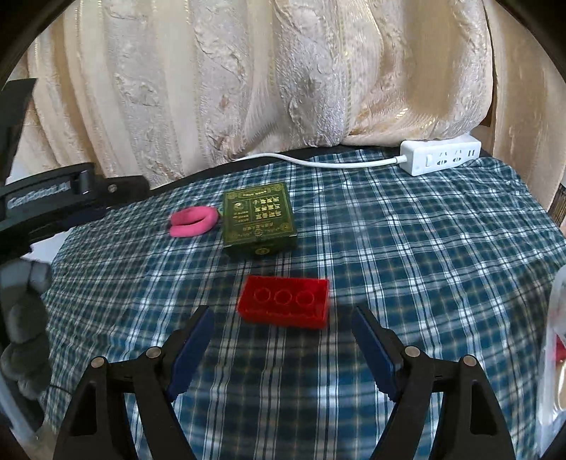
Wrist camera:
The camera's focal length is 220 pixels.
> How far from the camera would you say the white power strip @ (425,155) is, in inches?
9.2 inches
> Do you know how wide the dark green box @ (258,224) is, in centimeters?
6.4 centimeters
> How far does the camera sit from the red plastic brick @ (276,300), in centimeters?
15.3 centimeters
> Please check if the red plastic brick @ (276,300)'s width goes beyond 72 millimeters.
no
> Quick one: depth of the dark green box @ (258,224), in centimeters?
19.2 centimeters
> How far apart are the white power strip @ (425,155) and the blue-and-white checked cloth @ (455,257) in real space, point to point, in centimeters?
16.0 centimeters
